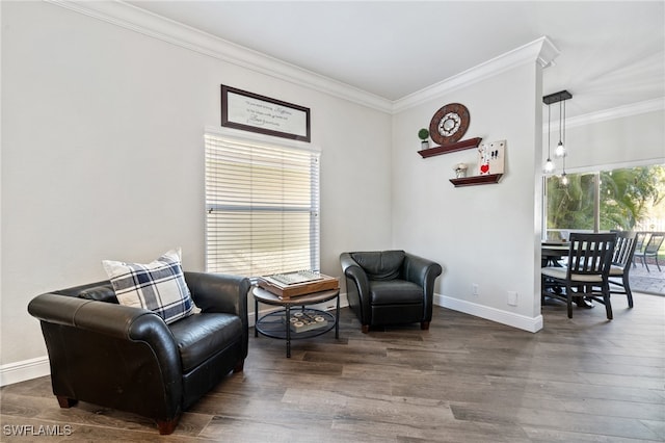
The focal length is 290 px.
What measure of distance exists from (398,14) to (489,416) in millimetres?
2884

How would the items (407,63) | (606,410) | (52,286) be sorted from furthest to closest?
(407,63), (52,286), (606,410)

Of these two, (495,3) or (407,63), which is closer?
(495,3)

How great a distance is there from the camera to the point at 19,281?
1.93 meters

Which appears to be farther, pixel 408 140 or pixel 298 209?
pixel 408 140

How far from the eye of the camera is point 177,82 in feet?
8.24

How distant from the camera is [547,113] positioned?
4520 mm

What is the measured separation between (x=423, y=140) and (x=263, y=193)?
215 centimetres

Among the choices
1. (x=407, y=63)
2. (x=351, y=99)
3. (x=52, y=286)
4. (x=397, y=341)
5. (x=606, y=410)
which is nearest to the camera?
(x=606, y=410)

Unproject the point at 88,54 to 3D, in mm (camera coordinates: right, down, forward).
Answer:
(-1812, -1240, 2133)

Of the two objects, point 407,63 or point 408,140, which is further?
point 408,140

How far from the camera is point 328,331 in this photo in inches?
102

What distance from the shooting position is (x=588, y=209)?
4.65m

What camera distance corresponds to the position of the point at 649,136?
4055mm

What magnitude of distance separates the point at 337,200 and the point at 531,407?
2.56 meters

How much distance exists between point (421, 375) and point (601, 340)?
6.28 feet

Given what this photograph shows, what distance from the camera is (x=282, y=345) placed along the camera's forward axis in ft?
8.26

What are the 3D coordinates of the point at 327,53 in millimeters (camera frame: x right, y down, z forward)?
(-47, -1690, 2889)

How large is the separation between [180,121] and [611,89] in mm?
5102

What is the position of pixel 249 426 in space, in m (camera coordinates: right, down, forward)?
(-0.44, 1.10, 1.54)

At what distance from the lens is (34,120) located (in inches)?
76.9

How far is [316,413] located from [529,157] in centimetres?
289

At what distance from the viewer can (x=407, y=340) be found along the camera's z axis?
2615mm
